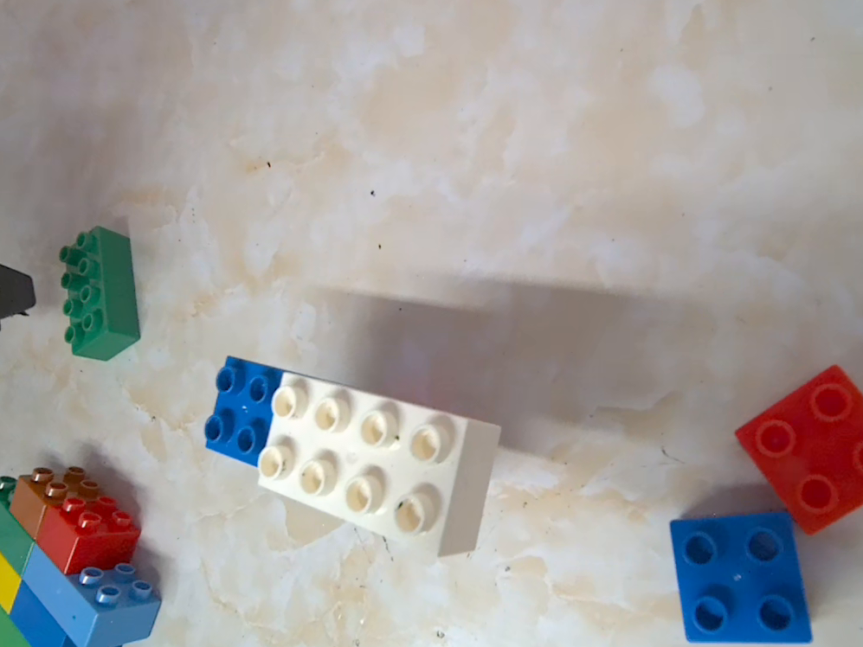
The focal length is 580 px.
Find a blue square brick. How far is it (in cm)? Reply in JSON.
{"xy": [734, 553], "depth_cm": 16.5}
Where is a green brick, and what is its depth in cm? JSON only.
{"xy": [99, 308], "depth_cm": 32.8}
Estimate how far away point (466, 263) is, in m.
0.246
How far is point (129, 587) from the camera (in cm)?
28.9
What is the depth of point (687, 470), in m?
0.193
